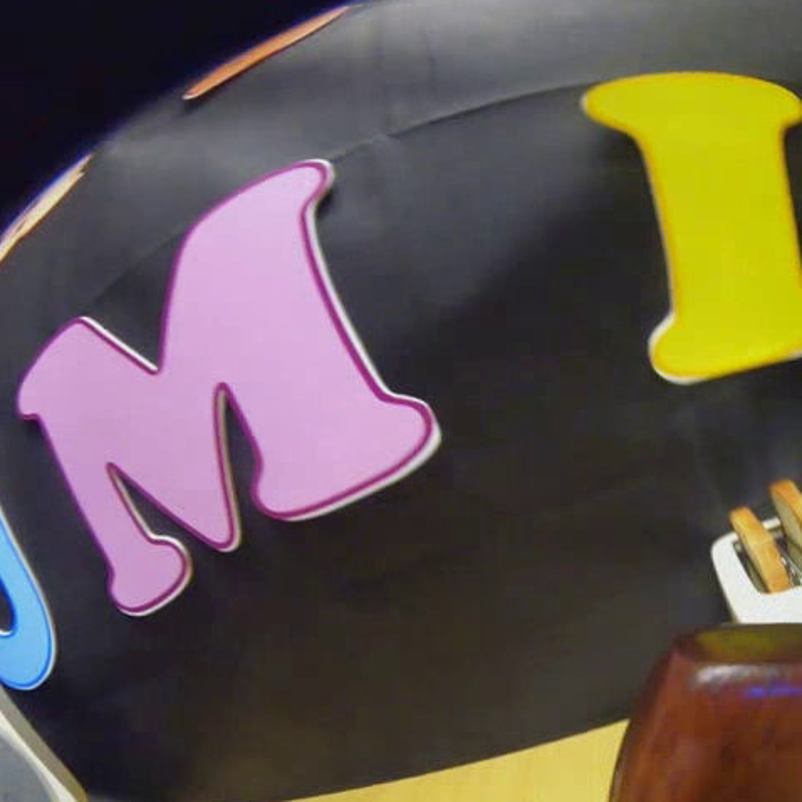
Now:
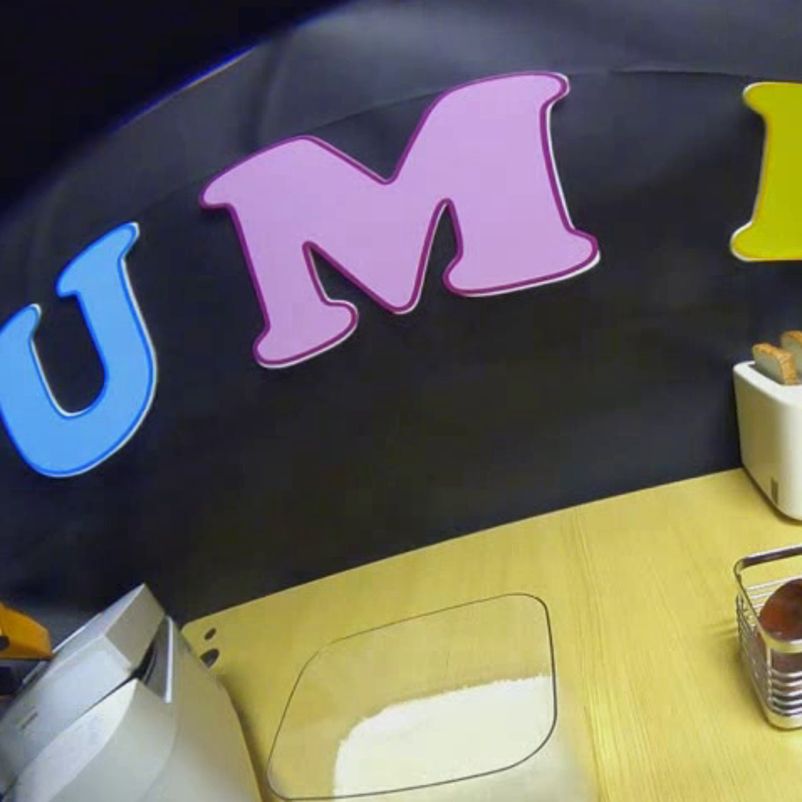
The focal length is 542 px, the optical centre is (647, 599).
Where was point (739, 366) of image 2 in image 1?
[718, 549]
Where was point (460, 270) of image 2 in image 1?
[268, 485]
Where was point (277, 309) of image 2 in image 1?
[111, 548]
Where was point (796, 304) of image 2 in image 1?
[790, 430]
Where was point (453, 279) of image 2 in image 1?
[265, 498]
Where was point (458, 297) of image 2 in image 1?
[281, 522]
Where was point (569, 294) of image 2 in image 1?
[433, 485]
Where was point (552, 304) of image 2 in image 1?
[420, 498]
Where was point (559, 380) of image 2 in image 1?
[456, 605]
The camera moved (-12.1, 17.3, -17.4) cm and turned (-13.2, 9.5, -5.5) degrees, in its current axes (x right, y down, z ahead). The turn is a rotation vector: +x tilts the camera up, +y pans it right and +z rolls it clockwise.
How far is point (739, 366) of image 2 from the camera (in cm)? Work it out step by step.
Same point in image 1: (718, 549)
Lens distortion: too large to triangulate
Depth ≈ 60.7 cm
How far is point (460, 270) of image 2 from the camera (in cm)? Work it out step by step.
Same point in image 1: (268, 485)
Lens distortion: too large to triangulate
Depth ≈ 40.8 cm
